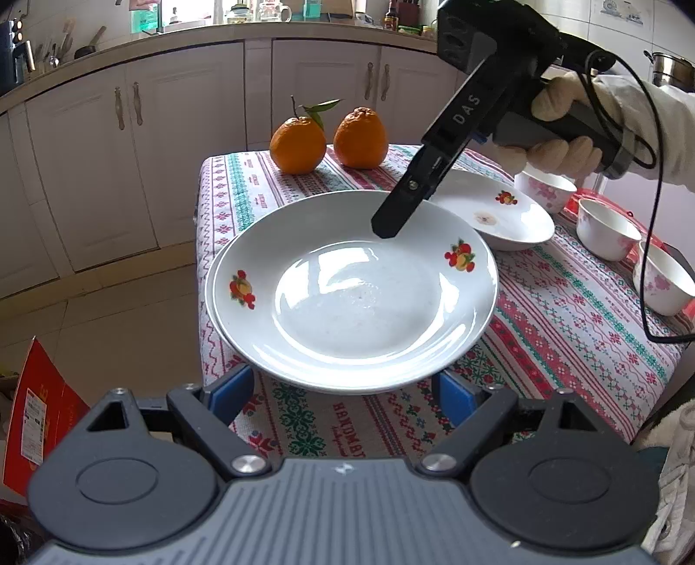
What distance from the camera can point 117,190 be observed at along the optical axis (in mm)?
835

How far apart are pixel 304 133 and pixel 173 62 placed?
0.70 metres

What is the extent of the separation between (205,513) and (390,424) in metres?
0.14

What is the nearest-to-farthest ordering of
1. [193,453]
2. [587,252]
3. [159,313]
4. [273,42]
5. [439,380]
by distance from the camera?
[193,453] < [439,380] < [587,252] < [273,42] < [159,313]

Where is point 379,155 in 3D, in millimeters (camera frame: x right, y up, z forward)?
(51, 197, 441)

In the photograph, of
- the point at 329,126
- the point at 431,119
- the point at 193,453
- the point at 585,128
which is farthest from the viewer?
the point at 431,119

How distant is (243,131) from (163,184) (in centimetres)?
31.9

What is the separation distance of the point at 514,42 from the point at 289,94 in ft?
3.12

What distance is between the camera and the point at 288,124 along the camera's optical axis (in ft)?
1.26

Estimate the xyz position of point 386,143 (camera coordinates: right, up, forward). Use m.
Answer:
(0.062, 0.218, 0.441)

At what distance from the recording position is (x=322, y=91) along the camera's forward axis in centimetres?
93.7

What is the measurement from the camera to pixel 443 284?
0.21 m

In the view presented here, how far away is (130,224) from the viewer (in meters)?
0.93

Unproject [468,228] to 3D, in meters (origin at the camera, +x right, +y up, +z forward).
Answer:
(0.086, 0.044, 0.211)

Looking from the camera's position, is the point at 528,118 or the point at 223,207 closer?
the point at 528,118

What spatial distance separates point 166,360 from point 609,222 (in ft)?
3.50

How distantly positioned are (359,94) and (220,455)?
1184 mm

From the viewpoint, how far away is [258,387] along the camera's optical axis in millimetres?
176

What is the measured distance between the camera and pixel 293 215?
240 mm

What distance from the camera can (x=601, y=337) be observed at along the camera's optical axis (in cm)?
22.5

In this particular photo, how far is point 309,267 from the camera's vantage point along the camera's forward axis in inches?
9.01

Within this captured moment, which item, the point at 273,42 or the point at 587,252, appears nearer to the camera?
the point at 587,252

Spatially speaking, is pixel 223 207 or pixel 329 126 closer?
pixel 223 207
